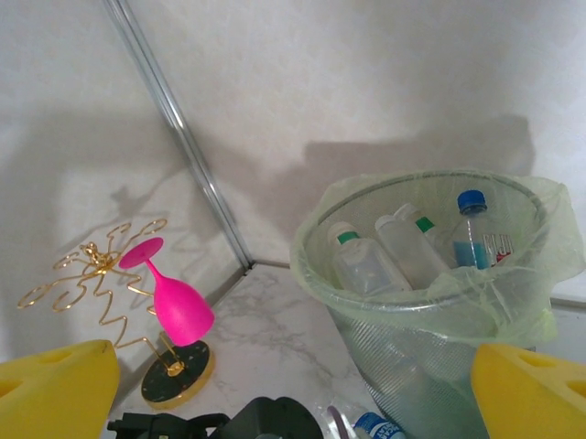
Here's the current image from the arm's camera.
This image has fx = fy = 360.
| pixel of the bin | 412,366 |
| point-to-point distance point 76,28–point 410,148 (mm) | 686 |
